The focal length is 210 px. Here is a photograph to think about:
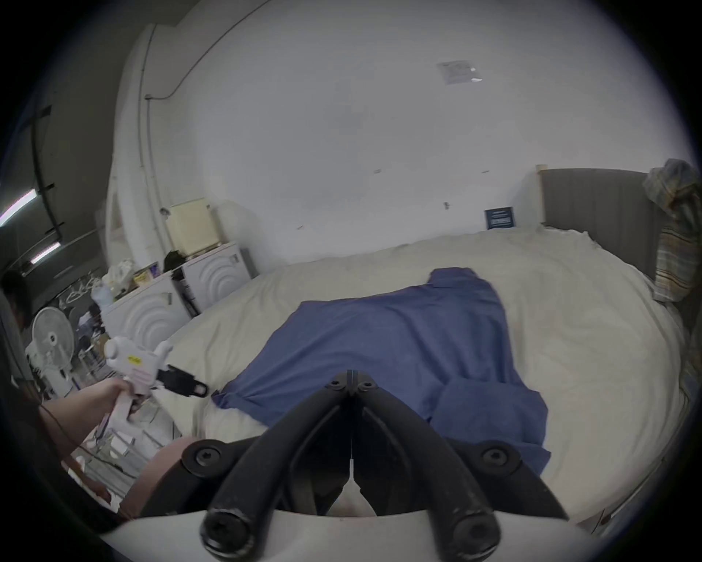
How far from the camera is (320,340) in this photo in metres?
0.482

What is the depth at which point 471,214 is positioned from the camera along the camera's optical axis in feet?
3.305

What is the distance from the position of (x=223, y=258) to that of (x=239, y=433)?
1.434 meters

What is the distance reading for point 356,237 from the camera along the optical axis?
51.70 inches

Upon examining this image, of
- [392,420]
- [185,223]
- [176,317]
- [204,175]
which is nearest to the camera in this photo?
[392,420]

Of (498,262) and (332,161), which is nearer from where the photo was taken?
(498,262)

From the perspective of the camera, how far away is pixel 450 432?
0.683ft

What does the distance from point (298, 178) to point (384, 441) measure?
1.479 m

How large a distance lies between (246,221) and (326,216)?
773mm

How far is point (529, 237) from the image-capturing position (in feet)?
2.134

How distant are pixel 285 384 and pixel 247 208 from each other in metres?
1.578

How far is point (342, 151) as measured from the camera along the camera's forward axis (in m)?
1.106

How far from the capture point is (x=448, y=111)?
800 mm

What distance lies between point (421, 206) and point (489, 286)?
77.6 centimetres

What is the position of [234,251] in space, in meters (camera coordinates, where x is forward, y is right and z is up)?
(1.514, -0.949, 0.246)

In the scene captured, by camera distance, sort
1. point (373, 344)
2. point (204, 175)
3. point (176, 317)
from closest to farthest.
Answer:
1. point (373, 344)
2. point (176, 317)
3. point (204, 175)

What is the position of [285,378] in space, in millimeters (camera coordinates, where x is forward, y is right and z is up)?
(406, -142, -211)

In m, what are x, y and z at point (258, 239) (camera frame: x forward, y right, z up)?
(1.620, -0.777, 0.350)

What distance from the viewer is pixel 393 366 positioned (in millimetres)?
358

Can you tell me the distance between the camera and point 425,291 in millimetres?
539

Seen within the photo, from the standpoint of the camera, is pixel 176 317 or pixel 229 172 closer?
pixel 176 317

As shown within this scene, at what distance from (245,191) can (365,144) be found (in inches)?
41.02

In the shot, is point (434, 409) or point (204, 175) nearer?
point (434, 409)
